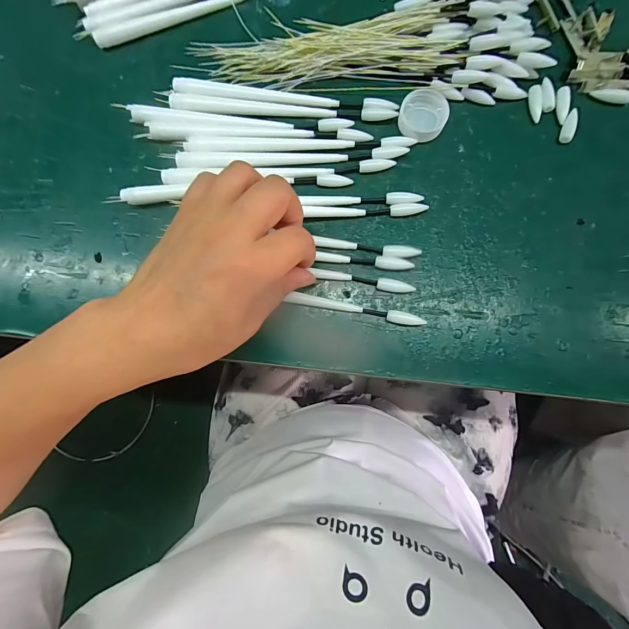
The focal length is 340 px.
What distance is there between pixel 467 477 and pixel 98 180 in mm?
472

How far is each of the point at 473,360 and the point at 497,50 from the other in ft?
0.687

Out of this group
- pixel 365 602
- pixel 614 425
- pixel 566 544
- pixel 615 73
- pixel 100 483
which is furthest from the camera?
pixel 100 483

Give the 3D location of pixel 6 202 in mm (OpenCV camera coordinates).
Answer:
(-225, -82, 247)

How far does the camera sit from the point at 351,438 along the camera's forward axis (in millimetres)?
347

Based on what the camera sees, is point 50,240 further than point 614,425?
No

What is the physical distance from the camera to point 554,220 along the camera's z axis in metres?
0.228

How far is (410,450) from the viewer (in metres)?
0.360

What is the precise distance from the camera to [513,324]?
22.0 cm

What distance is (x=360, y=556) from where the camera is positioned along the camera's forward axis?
0.718ft

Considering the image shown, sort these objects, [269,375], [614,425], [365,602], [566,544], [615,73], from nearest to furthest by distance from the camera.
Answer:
[365,602], [615,73], [269,375], [566,544], [614,425]

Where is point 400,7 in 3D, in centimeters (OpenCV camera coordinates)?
(6.1, -21.7, 23.9)

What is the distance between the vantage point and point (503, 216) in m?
0.229

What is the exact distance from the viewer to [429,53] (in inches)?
9.20

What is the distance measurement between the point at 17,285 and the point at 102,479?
2.655 ft

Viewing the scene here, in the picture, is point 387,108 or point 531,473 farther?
point 531,473

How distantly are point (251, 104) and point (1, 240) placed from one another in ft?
0.681

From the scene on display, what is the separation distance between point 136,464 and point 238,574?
0.861 metres

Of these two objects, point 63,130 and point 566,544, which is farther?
point 566,544

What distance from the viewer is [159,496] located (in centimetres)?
89.0

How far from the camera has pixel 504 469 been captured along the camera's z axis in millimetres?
427

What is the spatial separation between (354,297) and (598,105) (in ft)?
0.709

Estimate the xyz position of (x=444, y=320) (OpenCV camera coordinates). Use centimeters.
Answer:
(8.6, 0.4, 22.3)
